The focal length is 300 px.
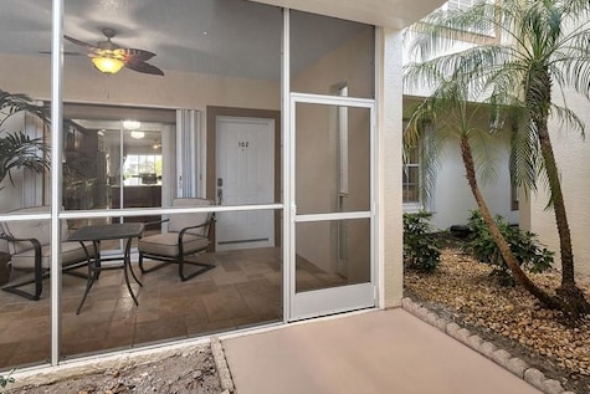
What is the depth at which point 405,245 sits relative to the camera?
4.43m

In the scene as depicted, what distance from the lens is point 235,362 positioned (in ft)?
7.71

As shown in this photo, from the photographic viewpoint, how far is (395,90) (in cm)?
314

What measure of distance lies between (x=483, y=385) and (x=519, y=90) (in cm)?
283

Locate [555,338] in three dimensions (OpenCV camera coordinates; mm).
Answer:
(2287, 1240, 2856)

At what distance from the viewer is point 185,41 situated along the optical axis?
2527 millimetres

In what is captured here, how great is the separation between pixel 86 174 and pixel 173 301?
4.90ft

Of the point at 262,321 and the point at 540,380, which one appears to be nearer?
the point at 540,380

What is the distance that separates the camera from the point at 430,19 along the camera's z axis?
145 inches

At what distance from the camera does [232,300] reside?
3139 mm

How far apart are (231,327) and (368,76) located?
287 cm

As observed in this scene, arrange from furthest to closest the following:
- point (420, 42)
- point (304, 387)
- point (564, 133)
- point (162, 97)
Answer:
point (564, 133) → point (420, 42) → point (162, 97) → point (304, 387)

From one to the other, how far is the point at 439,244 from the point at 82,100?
569cm

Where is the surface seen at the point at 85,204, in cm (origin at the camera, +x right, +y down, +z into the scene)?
(-170, 6, 229)

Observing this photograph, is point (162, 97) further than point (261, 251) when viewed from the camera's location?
No

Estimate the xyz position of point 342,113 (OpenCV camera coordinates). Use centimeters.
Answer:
(48, -88, 310)

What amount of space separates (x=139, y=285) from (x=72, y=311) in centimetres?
59

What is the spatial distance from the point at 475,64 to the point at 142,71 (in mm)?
3362

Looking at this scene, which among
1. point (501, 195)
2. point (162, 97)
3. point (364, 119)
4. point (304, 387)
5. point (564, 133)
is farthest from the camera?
point (501, 195)

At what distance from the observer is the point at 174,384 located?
6.97 ft

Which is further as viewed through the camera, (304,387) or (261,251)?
(261,251)

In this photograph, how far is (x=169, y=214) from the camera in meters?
2.59

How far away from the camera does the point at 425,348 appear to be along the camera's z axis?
265 cm
